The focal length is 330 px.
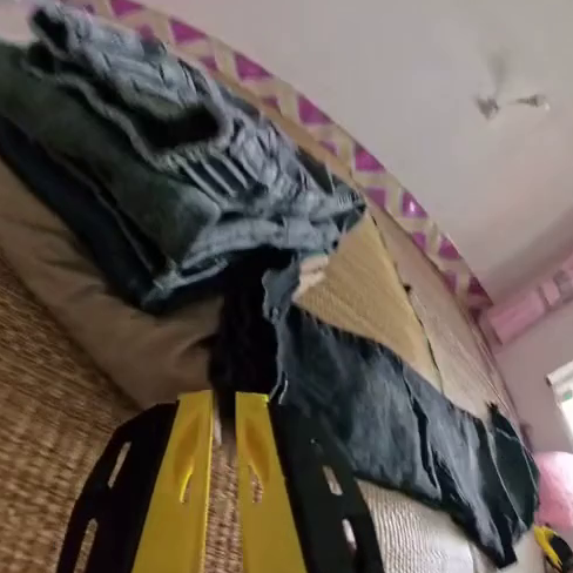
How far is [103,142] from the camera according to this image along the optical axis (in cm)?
23.2

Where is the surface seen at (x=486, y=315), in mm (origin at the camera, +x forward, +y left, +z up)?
(2862, -1860, -147)

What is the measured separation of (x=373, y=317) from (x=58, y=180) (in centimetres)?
64.9

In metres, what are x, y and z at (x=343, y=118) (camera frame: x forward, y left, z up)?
(2.293, -0.425, 1.206)

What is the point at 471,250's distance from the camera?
9.190ft

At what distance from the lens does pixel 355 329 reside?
0.62m

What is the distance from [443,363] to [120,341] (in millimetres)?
1029

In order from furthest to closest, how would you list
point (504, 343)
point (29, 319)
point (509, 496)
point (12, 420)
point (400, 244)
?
point (504, 343) > point (400, 244) > point (509, 496) > point (29, 319) > point (12, 420)

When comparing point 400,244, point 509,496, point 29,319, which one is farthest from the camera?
point 400,244

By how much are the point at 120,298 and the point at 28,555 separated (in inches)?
8.50

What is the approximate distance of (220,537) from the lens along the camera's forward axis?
0.19 m

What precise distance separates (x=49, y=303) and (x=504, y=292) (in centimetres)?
360.7

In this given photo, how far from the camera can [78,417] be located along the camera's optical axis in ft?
0.63

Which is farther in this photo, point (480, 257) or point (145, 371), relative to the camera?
point (480, 257)

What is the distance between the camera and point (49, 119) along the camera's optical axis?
23.5 centimetres

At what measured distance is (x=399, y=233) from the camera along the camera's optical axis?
2.33 meters

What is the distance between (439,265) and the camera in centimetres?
290.1

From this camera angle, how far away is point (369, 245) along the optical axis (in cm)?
120.3

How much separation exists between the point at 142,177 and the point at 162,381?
166mm

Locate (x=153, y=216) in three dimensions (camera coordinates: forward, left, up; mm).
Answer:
(250, 100, 59)

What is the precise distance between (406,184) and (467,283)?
44.13 inches

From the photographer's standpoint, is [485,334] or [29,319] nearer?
[29,319]

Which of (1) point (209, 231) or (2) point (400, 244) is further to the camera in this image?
(2) point (400, 244)
